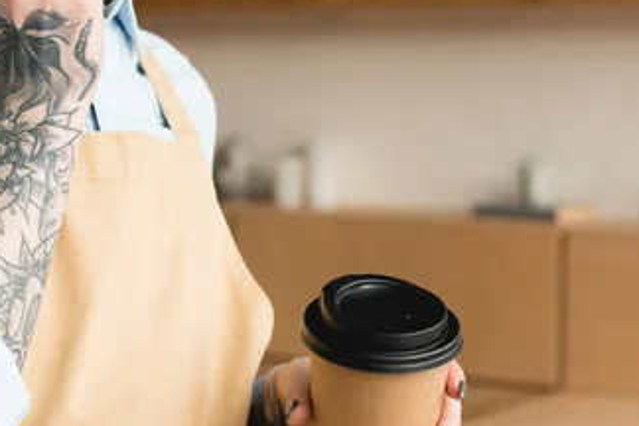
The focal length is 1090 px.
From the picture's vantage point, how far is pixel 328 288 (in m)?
0.94

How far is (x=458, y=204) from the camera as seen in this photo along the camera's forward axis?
308 cm

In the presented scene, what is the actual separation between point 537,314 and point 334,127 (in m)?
0.83

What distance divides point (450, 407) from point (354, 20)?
230 centimetres

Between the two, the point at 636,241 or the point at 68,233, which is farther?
the point at 636,241

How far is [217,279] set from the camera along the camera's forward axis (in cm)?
106

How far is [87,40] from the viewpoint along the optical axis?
822 mm

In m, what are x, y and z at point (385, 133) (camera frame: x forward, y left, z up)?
(3.14, -0.19, 0.23)

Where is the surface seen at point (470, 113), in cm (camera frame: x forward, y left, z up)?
(304, -41, 27)

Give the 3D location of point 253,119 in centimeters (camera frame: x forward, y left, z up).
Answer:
(329, 20, 28)

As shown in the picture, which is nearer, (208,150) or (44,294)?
(44,294)

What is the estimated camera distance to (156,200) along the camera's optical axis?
1008mm

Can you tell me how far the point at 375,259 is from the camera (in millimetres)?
2881

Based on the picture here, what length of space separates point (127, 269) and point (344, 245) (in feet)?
6.50

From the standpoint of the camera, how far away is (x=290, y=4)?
305 centimetres

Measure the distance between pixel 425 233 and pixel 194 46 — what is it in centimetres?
103

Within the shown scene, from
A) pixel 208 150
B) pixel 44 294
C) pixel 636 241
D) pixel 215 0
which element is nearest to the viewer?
pixel 44 294

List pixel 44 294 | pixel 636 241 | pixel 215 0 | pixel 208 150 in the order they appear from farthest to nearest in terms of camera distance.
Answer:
pixel 215 0
pixel 636 241
pixel 208 150
pixel 44 294

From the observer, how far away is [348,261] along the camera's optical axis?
2912mm

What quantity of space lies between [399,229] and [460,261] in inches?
7.0

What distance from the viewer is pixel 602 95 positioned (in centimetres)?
290

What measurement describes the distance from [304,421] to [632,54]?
6.88 ft
